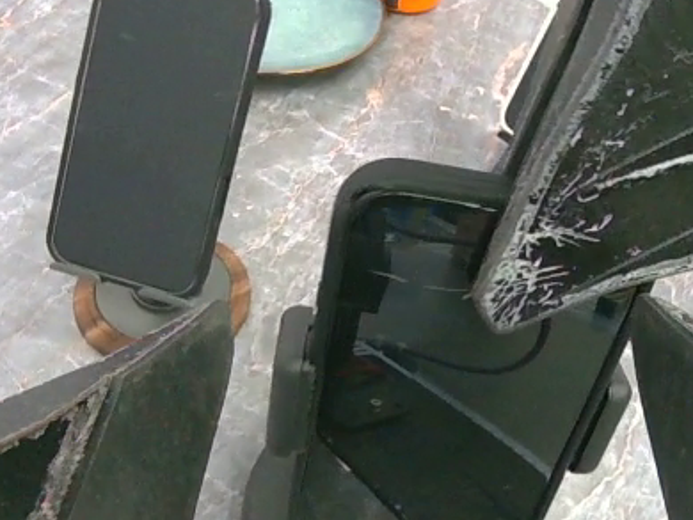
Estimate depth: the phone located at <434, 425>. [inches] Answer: ~7.0 inches
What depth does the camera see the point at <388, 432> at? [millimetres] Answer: ~181 millimetres
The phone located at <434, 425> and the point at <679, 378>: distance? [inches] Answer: ~3.0 inches
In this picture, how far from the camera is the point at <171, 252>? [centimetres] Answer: ~33.4 centimetres
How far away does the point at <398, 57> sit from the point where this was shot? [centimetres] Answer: ~59.2 centimetres
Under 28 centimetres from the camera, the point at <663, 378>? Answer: yes
